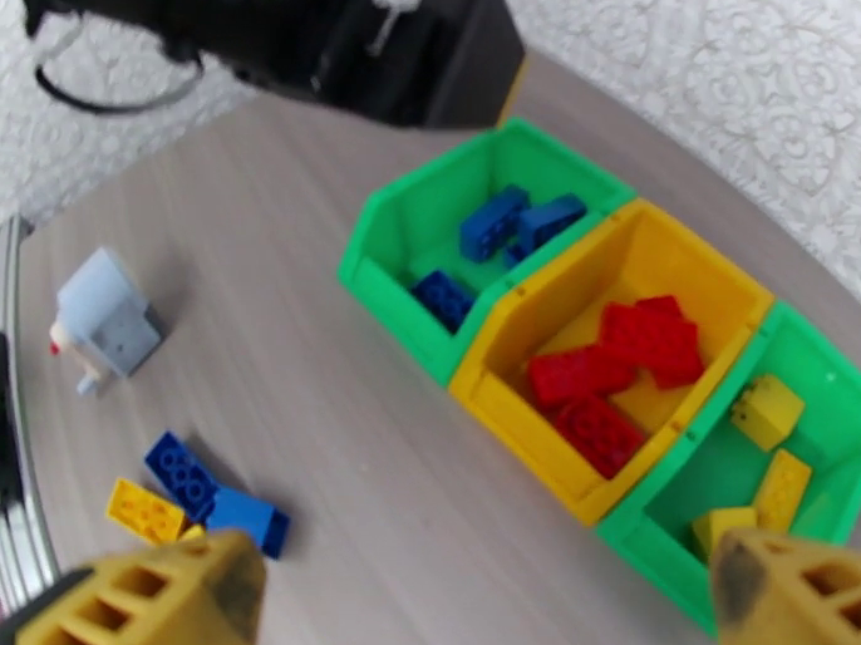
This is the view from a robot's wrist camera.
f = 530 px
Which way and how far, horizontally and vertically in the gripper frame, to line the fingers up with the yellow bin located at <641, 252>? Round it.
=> The in-plane displacement from the gripper axis to the yellow bin located at <641, 252> amounts to 4 in to the right and 2 in down.
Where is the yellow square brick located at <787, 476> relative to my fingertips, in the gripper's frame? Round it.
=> You'd move 8 in to the right, 6 in down and 6 in forward.
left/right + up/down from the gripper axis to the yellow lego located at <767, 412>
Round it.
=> The sideways and vertical offset from the gripper's axis to the yellow lego located at <767, 412> is 7 in to the right and 5 in down.
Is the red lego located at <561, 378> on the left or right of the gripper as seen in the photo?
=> Going by the photo, right.
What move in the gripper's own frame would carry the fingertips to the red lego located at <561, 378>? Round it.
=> The fingertips will meet the red lego located at <561, 378> after a gripper-frame move of 2 in to the right, 4 in down and 9 in forward.
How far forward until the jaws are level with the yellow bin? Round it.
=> 11 in.
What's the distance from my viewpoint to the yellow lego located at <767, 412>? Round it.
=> About 12 in from the camera.
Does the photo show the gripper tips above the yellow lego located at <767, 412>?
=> No.
